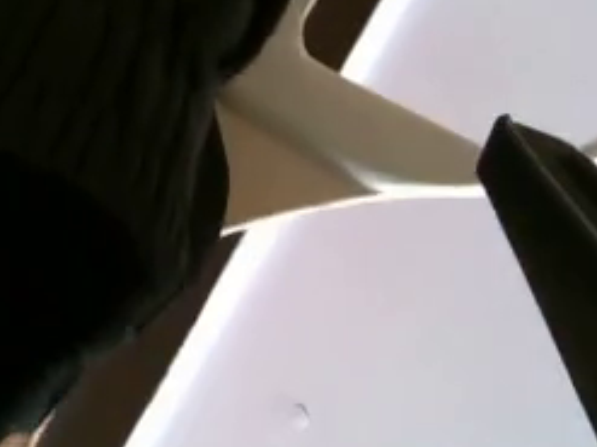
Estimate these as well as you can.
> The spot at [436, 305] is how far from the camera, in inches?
21.0
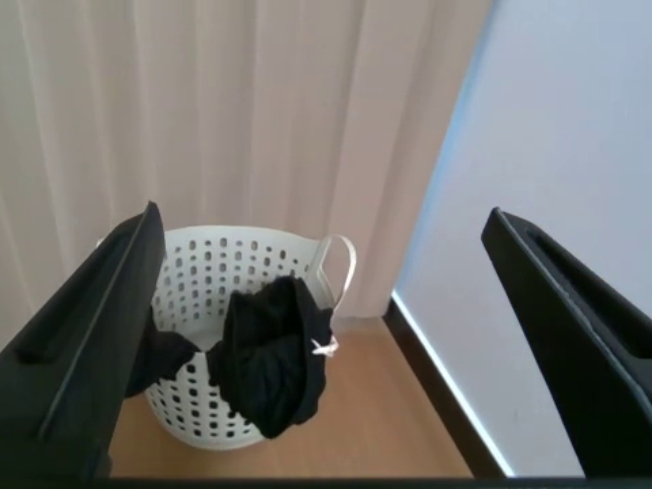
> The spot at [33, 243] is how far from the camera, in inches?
33.1
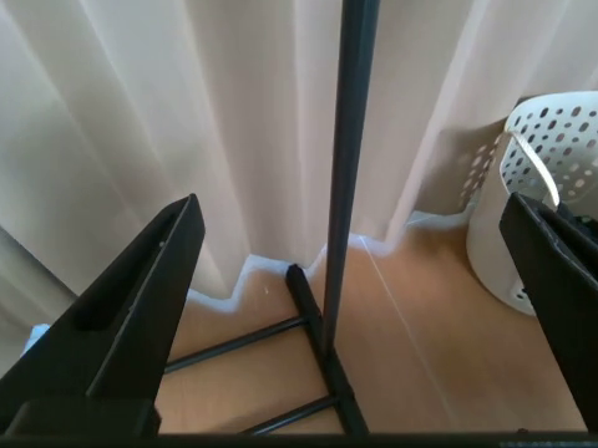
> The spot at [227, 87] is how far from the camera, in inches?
21.6
